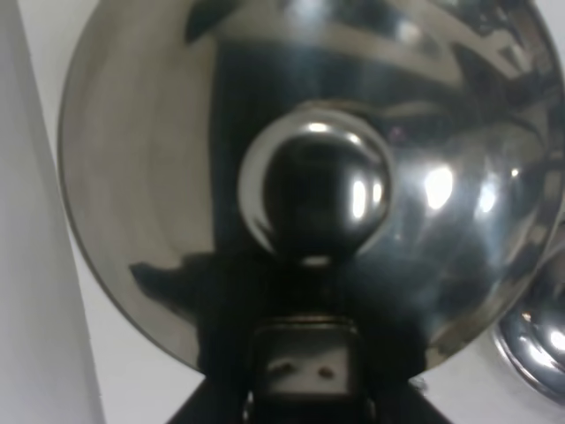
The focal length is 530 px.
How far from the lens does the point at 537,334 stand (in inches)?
9.08

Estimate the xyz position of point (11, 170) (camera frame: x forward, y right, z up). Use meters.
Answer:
(0.331, -0.168, 0.028)

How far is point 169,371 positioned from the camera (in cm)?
33.3

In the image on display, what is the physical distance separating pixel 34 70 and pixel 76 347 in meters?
0.180

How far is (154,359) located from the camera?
0.335 meters

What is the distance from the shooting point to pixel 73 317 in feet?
1.152

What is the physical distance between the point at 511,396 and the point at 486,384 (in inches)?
0.46

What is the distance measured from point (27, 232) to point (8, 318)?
0.063 meters

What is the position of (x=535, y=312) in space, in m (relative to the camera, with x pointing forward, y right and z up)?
(0.228, 0.105, -0.041)

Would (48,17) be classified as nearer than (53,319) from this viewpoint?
Yes

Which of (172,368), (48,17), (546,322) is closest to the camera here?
(546,322)

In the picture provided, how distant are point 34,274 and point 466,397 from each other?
27.2 centimetres

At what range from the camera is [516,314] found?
9.10 inches

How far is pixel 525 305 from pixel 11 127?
290 mm

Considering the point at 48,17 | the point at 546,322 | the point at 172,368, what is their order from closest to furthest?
the point at 546,322 → the point at 48,17 → the point at 172,368

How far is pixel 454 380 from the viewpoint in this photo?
0.258 m

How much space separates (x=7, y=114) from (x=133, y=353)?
0.162m

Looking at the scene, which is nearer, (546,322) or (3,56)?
(546,322)

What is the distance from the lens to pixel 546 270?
220 millimetres

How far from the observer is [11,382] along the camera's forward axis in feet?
1.188

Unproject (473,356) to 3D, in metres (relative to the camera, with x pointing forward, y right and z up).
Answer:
(0.249, 0.086, -0.065)

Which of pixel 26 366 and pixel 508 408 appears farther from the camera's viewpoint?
pixel 26 366

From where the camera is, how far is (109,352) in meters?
0.349
